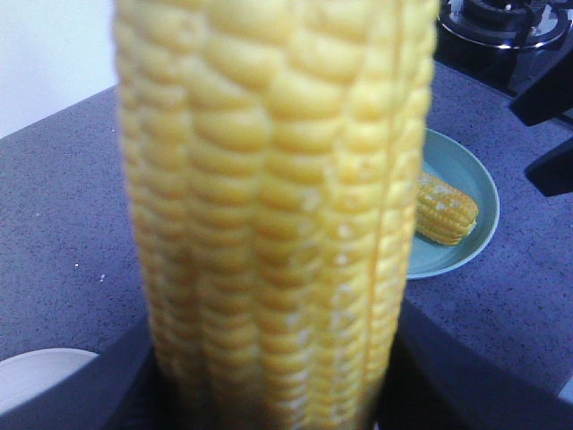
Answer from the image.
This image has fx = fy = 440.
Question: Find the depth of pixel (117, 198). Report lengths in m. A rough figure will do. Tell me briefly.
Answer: 0.48 metres from the camera.

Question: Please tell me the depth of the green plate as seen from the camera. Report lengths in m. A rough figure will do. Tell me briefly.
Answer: Roughly 0.44 metres from the viewpoint.

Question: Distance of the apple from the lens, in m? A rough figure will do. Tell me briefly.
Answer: I'd need a view that shows the apple, and this one doesn't.

